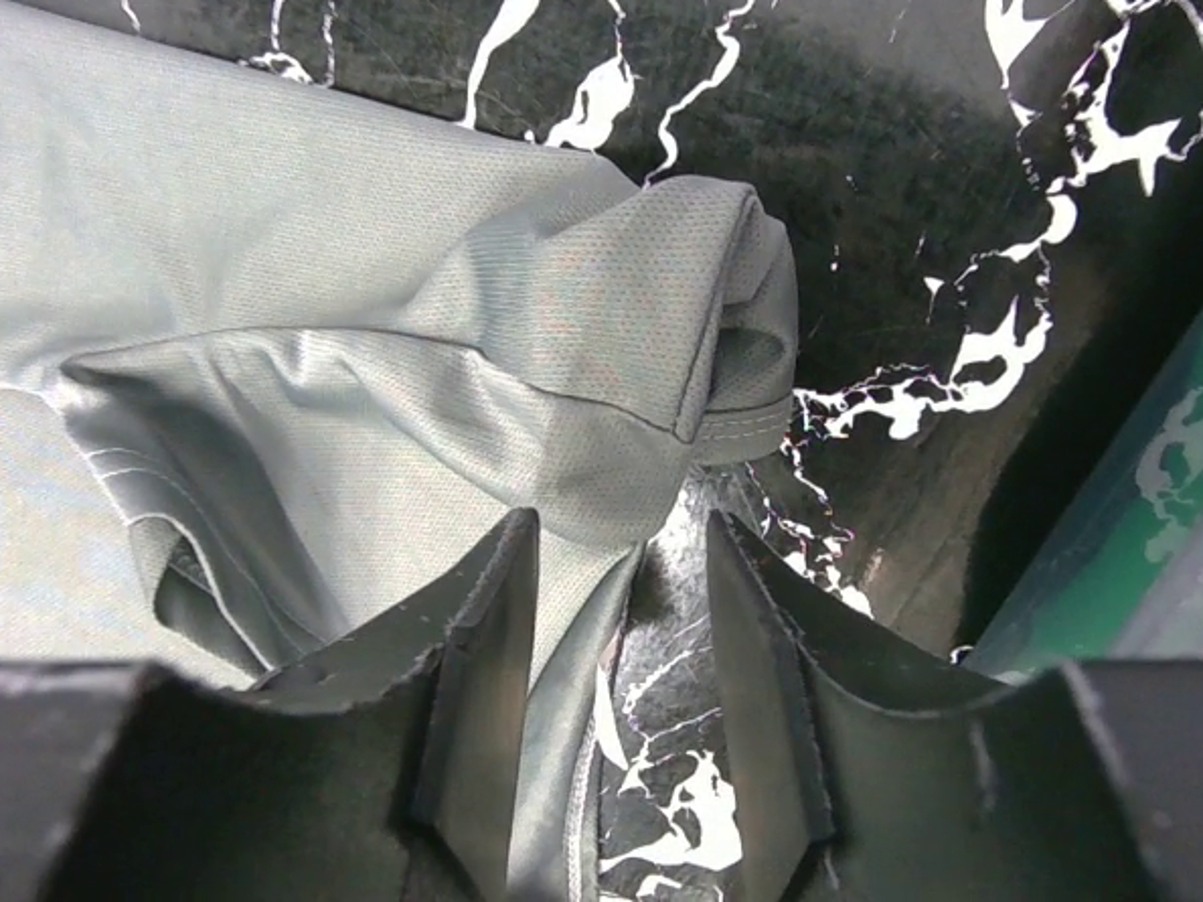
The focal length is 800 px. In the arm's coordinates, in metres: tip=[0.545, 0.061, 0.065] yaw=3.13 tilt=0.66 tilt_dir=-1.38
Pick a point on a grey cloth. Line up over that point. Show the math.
Grey cloth: at (327, 329)
Going straight down, the gripper lands at: (629, 509)
Gap right in the image ≈ -0.080 m
Gap up in the image ≈ 0.031 m
Image right, in the arm's axes = (cos(yaw), sin(yaw)) = (cos(3.13), sin(3.13)) = (-1.000, 0.012)
Image up, in the arm's axes = (-sin(yaw), cos(yaw)) = (-0.012, -1.000)
Move = gap right · image right + gap up · image up = -0.080 · (-1.000, 0.012) + 0.031 · (-0.012, -1.000) = (0.080, -0.032) m
Goal = tip + move = (0.545, 0.061) + (0.080, -0.032) = (0.625, 0.029) m
Distance to move = √(0.080² + (-0.032)²) = 0.086 m
Lined up before the move (within 0.02 m)? 0.086 ≥ 0.02, so no
